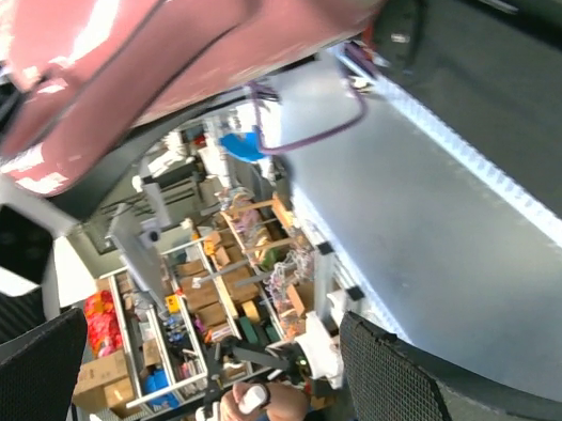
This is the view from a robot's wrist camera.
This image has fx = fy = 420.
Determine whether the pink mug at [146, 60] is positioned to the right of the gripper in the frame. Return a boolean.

False

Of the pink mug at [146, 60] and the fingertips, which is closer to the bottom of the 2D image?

The fingertips.

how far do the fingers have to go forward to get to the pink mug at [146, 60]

0.023 m.

